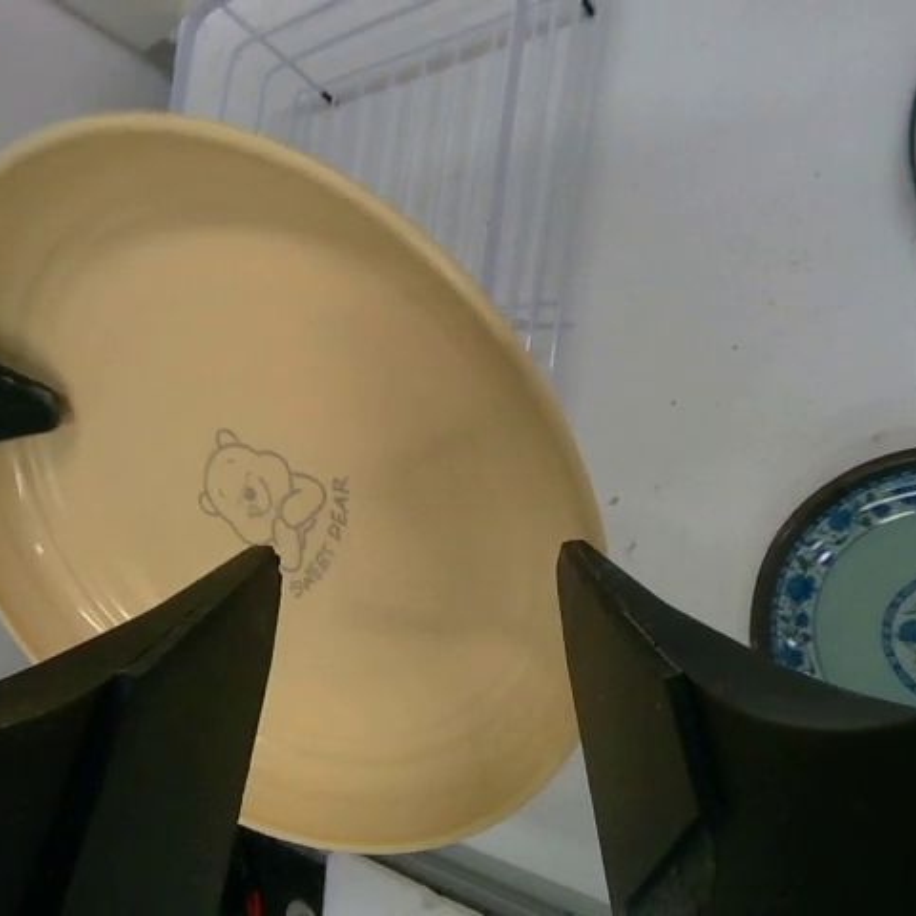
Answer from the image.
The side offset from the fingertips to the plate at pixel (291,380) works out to 3.3 cm to the left.
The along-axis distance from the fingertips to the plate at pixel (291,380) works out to 5.5 cm.
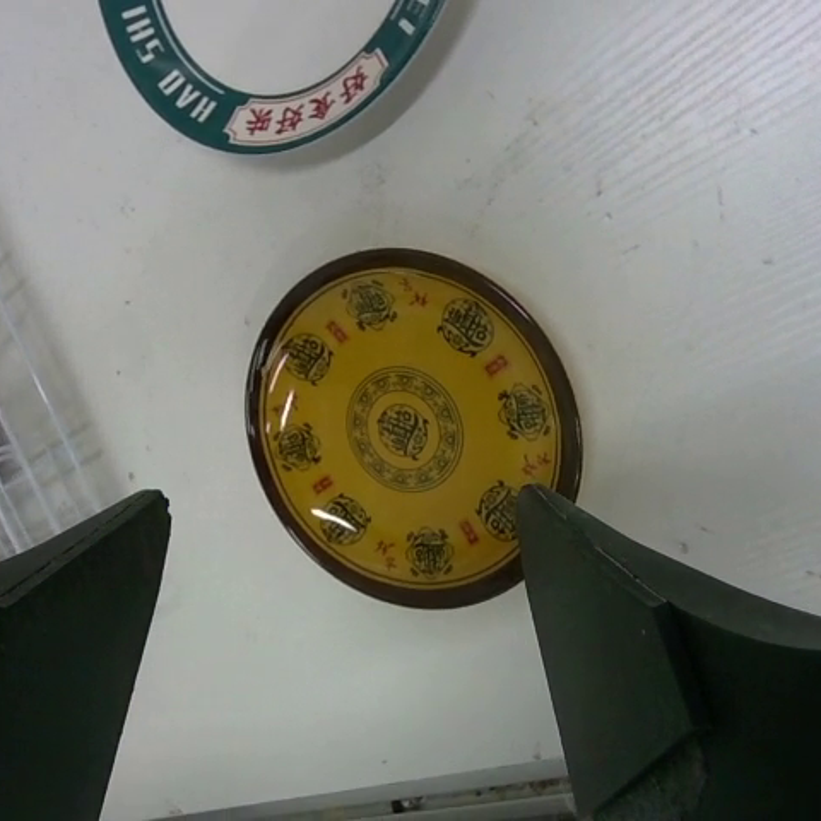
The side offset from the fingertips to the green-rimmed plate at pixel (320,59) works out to 1.1 cm to the left.
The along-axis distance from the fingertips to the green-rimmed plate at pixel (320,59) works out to 20.5 cm.
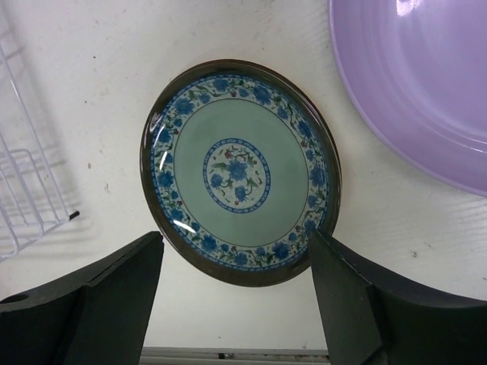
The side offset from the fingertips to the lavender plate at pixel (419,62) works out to 10.0 cm to the right.
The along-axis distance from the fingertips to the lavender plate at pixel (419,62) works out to 8.4 cm.
